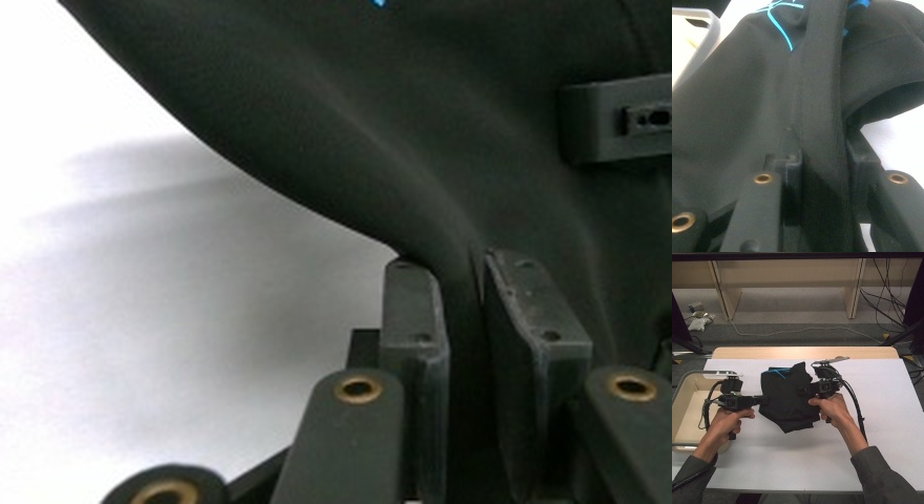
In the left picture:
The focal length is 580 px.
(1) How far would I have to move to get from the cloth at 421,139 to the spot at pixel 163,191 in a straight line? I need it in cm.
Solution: 13.3 cm.
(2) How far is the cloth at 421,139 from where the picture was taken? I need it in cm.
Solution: 14.8 cm.
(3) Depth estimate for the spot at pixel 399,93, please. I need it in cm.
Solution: 15.0 cm.
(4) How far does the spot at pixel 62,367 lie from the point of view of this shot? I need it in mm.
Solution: 202 mm.
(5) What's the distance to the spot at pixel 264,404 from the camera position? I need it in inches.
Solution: 8.7 in.
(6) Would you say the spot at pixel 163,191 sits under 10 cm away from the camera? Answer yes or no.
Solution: No.
